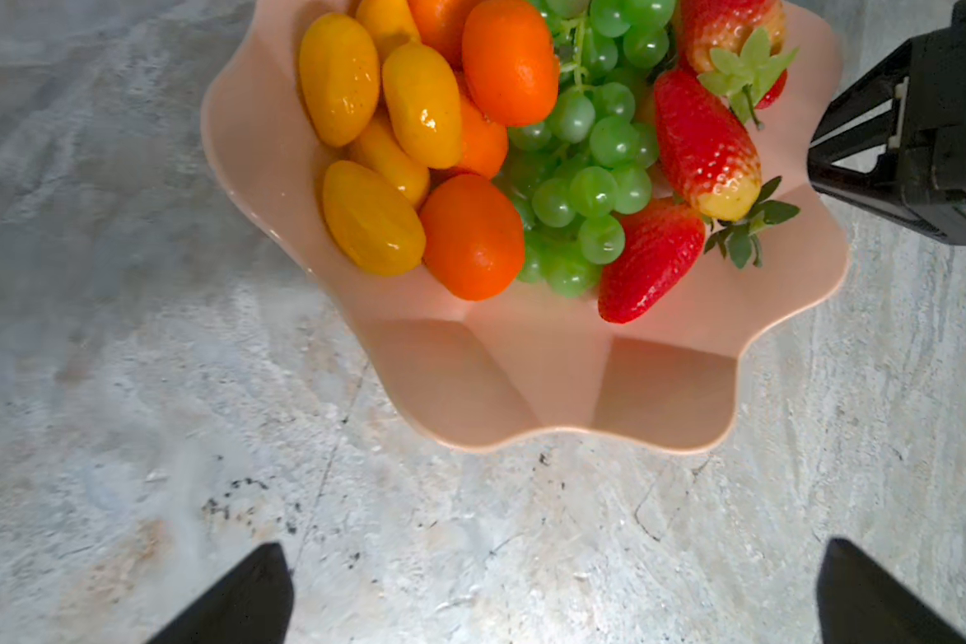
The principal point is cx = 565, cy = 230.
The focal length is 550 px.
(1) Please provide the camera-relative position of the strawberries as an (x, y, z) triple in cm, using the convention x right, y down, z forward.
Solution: 5.8, -3.6, 21.2
